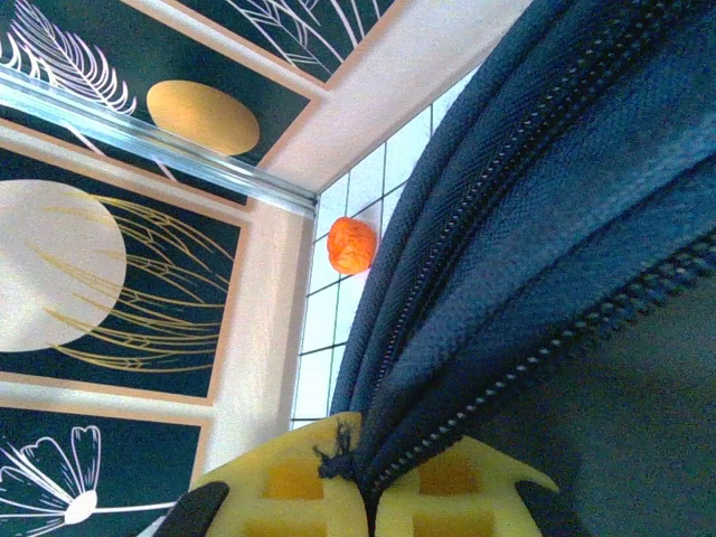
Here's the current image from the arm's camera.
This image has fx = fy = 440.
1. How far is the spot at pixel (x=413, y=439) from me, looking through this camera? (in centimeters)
The camera is 6.4 centimeters from the spot at pixel (x=413, y=439).
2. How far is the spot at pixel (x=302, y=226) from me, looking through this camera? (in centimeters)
The camera is 88.7 centimeters from the spot at pixel (x=302, y=226).
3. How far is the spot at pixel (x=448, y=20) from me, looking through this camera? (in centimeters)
The camera is 51.3 centimeters from the spot at pixel (x=448, y=20).
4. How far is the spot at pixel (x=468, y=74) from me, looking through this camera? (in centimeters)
The camera is 53.2 centimeters from the spot at pixel (x=468, y=74).
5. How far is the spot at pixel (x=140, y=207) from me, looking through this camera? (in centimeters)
The camera is 72.0 centimeters from the spot at pixel (x=140, y=207).
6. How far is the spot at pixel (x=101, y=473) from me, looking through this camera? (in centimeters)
The camera is 59.7 centimeters from the spot at pixel (x=101, y=473).
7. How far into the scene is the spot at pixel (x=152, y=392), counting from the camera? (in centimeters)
About 66.0 centimeters from the camera.
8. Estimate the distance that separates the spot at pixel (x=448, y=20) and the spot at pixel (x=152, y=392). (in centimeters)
Around 64.6 centimeters, point to point.
